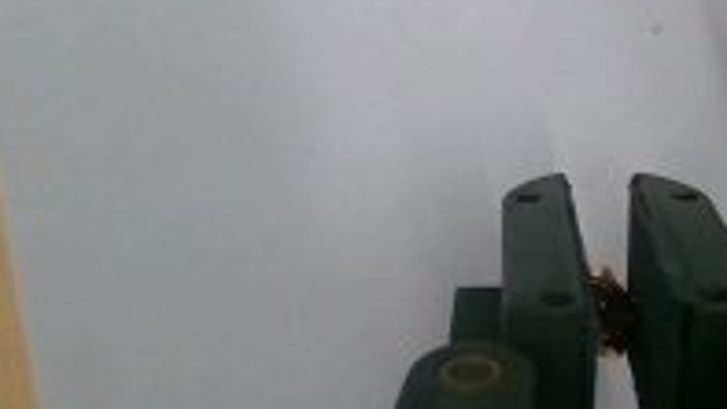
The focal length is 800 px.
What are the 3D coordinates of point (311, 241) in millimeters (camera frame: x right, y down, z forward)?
(-7, 6, 133)

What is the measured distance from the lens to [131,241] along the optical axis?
14.0 cm

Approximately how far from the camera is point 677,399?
0.239 feet

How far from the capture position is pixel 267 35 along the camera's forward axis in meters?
0.135

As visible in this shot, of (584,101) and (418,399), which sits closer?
(418,399)

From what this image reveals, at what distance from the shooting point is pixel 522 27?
0.125 m

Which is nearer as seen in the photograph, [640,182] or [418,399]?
[418,399]

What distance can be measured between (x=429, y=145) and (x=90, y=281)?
0.060 metres

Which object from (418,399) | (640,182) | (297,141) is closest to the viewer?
(418,399)

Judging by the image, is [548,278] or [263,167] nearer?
[548,278]

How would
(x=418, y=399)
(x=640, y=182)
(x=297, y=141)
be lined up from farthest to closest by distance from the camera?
(x=297, y=141)
(x=640, y=182)
(x=418, y=399)

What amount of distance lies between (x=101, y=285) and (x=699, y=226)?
98 millimetres

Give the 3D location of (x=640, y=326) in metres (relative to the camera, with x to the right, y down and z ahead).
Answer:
(0.033, 0.014, 0.090)

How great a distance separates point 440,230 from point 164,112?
4.9cm

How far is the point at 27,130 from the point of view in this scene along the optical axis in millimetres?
145

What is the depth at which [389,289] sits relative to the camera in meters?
0.130

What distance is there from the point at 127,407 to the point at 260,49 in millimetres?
62

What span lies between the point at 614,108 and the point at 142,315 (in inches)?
3.27

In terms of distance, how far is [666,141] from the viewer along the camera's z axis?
0.119m

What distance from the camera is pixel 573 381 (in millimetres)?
74

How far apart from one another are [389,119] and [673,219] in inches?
2.19

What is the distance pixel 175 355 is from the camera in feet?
0.454

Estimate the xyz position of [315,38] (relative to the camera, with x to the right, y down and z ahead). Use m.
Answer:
(-0.007, -0.027, 0.133)
